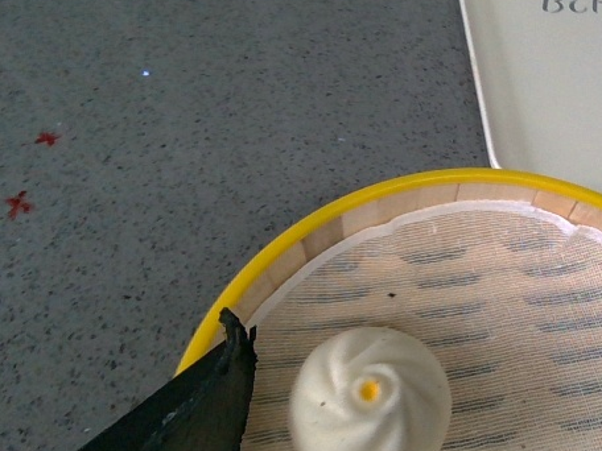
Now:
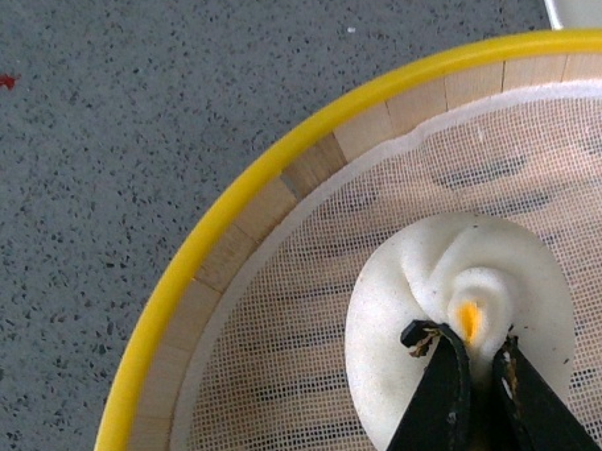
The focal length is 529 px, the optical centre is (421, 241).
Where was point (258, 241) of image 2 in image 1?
[276, 285]
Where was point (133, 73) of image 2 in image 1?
[161, 147]
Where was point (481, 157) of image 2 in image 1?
[433, 244]
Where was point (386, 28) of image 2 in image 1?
[368, 141]
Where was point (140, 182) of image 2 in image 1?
[161, 234]
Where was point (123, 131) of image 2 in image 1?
[149, 192]
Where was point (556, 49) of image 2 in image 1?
[492, 180]
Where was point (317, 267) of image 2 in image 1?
[313, 308]
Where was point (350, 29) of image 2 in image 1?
[341, 139]
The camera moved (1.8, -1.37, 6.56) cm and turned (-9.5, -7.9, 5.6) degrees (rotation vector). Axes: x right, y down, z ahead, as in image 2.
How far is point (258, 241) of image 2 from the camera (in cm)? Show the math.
Match in image 1: (276, 285)
Lens distortion: small
With the camera's turn undone = (276, 285) rotated by (9.5, 7.9, -5.6) degrees = (353, 207)
Shift in x = 353 − 258 = 95 px
Pixels from centre = 353 − 421 = -68 px
Depth = (focal length × move right − pixels from centre × move ahead) / shift = (529 × 1.8 − (-68) × 6.56) / 95 = (952.2 − (-446.08)) / 95 = 1398.28 / 95 = 14.7 cm
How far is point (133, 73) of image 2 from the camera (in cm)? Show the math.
Match in image 1: (161, 147)
Lens distortion: small
With the camera's turn undone = (161, 147) rotated by (9.5, 7.9, -5.6) degrees = (226, 84)
Shift in x = 226 − 133 = 93 px
Pixels from centre = 226 − 421 = -195 px
Depth = (focal length × move right − pixels from centre × move ahead) / shift = (529 × 1.8 − (-195) × 6.56) / 93 = (952.2 − (-1279.2)) / 93 = 2231.4 / 93 = 24.0 cm
